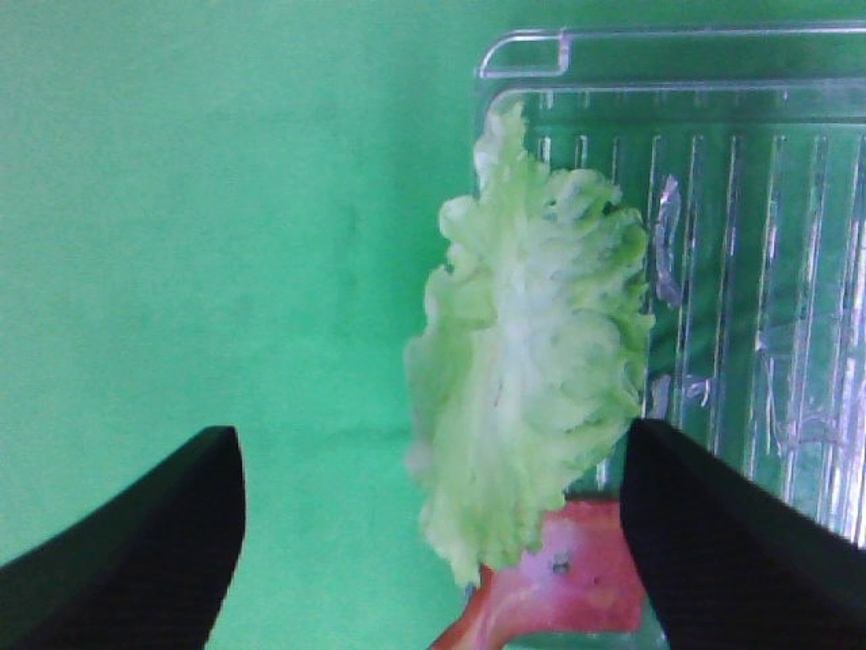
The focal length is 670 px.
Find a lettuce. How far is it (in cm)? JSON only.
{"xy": [528, 359], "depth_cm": 19.3}
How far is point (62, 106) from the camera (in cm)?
22.2
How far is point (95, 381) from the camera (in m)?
0.238
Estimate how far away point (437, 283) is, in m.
0.140
